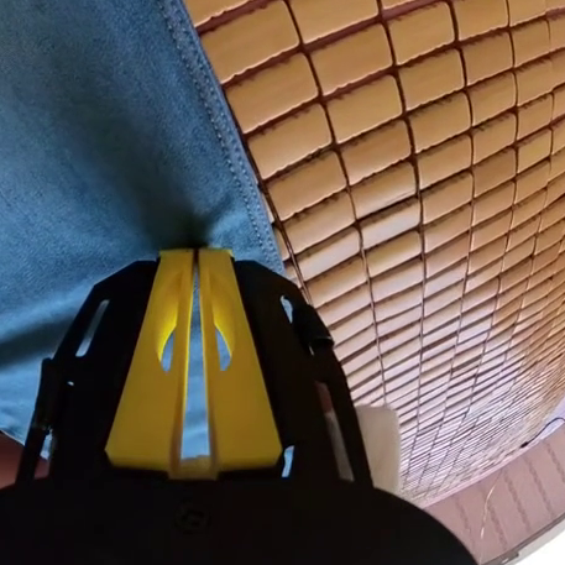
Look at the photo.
### Can you tell how far pixel (439, 126) is from the camera? Reply in plain English.
I'd estimate 0.163 m.

### distance camera pixel (401, 271)
Reply in plain English.
Depth: 0.224 m.

### How far back is pixel (297, 78) relative to pixel (21, 90), as seen by the camera? Reply in plain English.
Around 0.042 m deeper.

### farther from camera: pixel (335, 115) than pixel (477, 391)? Return a boolean.
False

